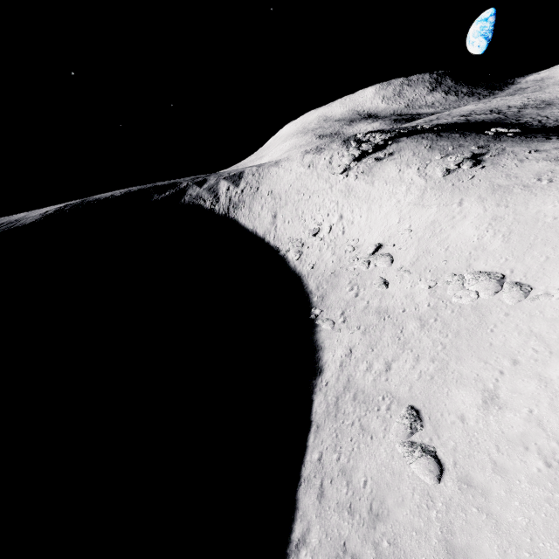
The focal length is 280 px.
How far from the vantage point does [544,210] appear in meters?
18.6

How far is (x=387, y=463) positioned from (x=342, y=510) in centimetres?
235

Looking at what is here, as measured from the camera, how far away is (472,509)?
819 cm

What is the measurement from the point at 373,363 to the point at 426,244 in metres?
12.8

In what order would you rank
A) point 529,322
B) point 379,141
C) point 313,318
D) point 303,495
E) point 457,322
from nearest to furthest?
point 303,495
point 529,322
point 457,322
point 313,318
point 379,141

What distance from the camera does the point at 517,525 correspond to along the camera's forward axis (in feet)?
24.3

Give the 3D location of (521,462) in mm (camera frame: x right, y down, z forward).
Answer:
(7507, 5688, 8688)

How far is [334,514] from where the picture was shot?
9.76 m

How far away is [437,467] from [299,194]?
115 feet

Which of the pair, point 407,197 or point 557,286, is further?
point 407,197

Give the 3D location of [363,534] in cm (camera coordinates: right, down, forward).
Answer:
(267, 808, 884)

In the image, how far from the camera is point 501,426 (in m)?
9.93

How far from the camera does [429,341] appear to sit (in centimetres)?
1550

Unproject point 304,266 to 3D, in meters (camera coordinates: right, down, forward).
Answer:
(2.79, -1.42, 31.38)

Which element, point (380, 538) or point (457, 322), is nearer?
point (380, 538)

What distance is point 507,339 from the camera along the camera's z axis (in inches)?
511

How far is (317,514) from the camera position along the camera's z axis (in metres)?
9.96

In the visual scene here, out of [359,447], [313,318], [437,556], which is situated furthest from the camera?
[313,318]

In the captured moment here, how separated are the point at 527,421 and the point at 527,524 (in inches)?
135

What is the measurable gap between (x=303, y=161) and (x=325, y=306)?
2826 centimetres

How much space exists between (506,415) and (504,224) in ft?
50.6

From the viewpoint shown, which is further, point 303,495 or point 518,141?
point 518,141

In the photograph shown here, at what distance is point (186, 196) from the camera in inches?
1880
